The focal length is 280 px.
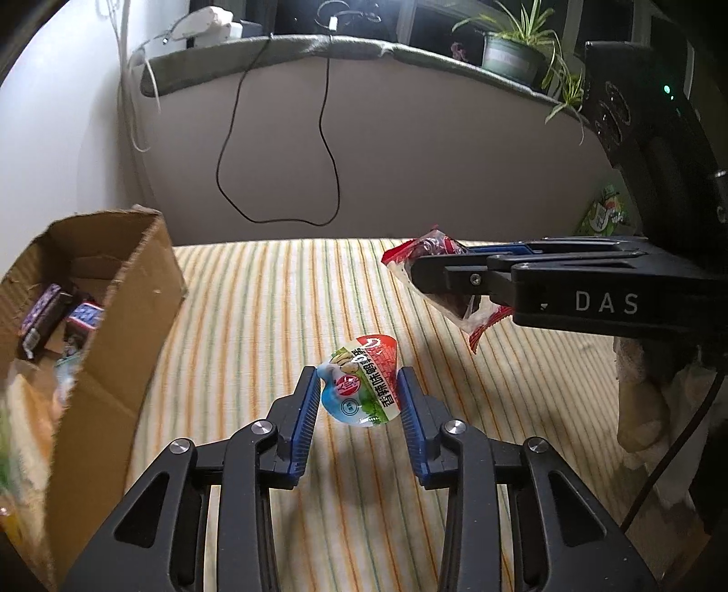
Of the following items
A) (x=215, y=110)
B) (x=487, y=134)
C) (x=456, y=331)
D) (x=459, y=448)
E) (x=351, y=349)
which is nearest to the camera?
(x=459, y=448)

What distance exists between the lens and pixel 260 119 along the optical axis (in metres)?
0.37

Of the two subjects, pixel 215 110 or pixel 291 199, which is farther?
pixel 291 199

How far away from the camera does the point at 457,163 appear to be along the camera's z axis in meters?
0.49

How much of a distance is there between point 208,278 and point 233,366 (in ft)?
0.25

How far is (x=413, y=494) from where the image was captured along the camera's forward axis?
0.11 meters

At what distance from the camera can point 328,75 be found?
0.34 m

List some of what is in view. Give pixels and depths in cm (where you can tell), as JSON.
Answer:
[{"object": "packet", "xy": [455, 310], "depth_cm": 13.8}, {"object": "pale curved wall", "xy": [432, 160], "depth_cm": 48.4}, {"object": "black cable", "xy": [324, 139]}, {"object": "striped cloth", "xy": [255, 292], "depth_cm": 18.0}, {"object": "round sealed cup", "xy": [362, 387], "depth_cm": 10.9}, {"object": "open cardboard box", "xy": [109, 319]}]

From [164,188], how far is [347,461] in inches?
21.77

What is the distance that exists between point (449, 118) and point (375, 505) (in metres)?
0.56

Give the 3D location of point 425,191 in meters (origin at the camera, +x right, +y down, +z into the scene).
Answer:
(0.138, -0.231, 0.539)

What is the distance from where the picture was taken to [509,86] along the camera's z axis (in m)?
0.36

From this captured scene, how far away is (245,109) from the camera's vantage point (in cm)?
34.7

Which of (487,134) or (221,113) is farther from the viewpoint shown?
(487,134)

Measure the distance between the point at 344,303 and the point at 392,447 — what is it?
96mm

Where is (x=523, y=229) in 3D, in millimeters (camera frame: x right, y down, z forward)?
(451, -200, 655)

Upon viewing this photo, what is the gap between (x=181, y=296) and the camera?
6.46 inches

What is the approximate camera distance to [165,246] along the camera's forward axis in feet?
0.44
